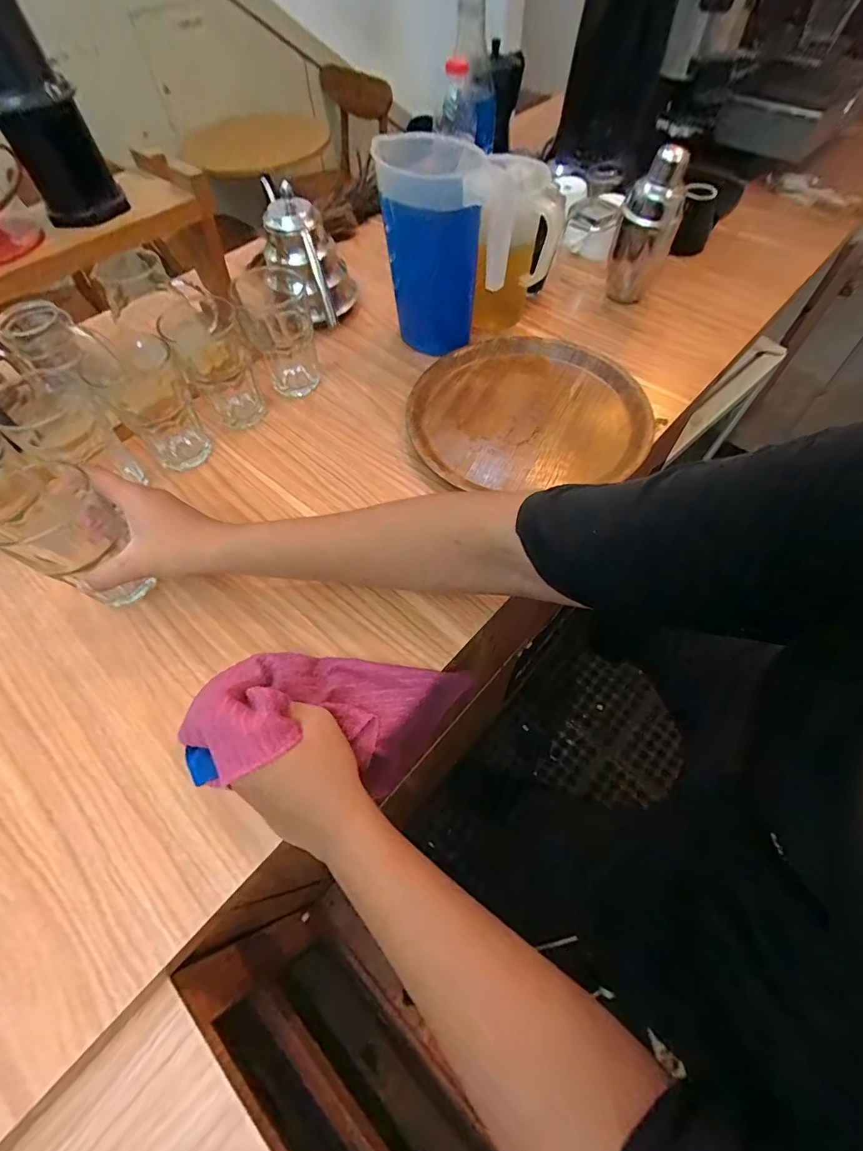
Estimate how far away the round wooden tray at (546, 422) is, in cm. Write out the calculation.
Opposite edges: (405, 413), (653, 413)
Real size ≈ 31.9 cm
Size in pixels = 653 − 405 = 248 px
Focal length ≈ 460 px
Distance from the camera = focal length × real size ÷ size in pixels = 460 × 31.9 ÷ 248 = 59.2 cm
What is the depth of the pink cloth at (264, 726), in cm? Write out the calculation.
Opposite edges: (185, 715), (437, 735)
Real size ≈ 20.9 cm
Size in pixels = √((437 − 185)² + (735 − 715)²) = 253 px
Distance from the camera = focal length × real size ÷ size in pixels = 460 × 20.9 ÷ 253 = 38.0 cm
